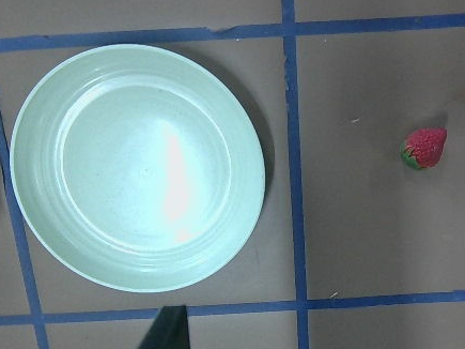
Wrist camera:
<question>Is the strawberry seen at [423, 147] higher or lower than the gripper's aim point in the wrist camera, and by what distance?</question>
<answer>2.5 cm up</answer>
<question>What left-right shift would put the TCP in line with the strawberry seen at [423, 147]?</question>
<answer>7.8 cm to the right</answer>
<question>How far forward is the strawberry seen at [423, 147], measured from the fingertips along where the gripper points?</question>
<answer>24.5 cm</answer>
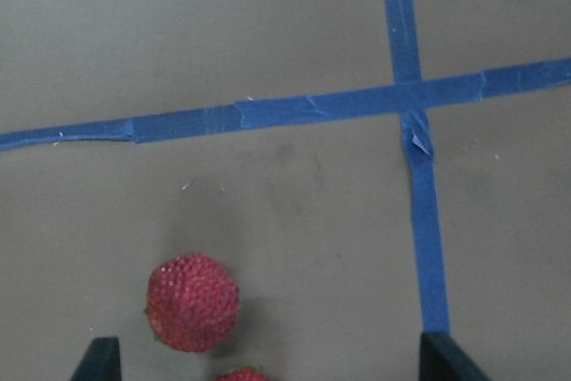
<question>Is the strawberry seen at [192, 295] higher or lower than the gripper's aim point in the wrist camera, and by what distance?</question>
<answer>1.9 cm up</answer>
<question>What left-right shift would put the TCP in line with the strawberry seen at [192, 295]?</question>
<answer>2.3 cm to the left</answer>
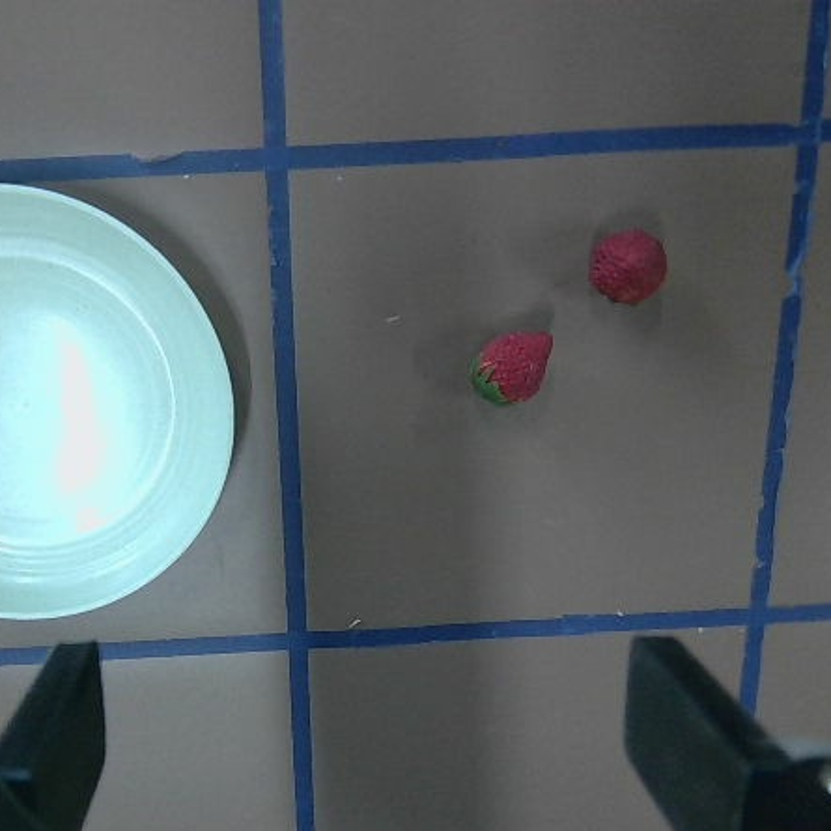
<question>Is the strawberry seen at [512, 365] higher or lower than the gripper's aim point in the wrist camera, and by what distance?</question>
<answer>2.5 cm up</answer>
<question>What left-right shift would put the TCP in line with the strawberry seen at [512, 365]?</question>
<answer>7.8 cm to the right</answer>
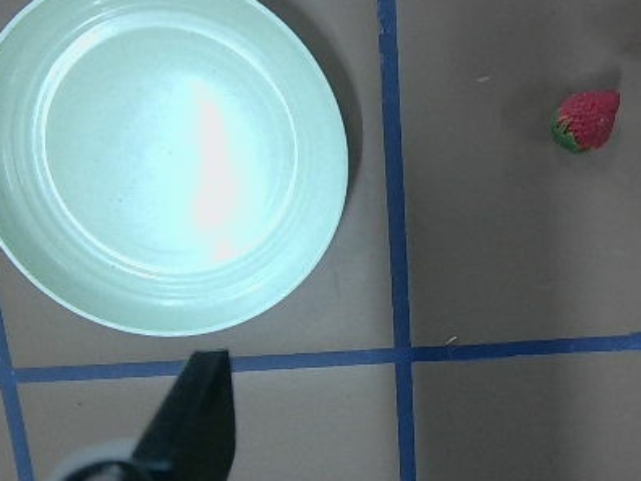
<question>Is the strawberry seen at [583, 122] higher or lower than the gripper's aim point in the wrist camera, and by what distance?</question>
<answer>1.9 cm up</answer>
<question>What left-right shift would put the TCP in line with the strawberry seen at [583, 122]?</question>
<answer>7.7 cm to the right</answer>
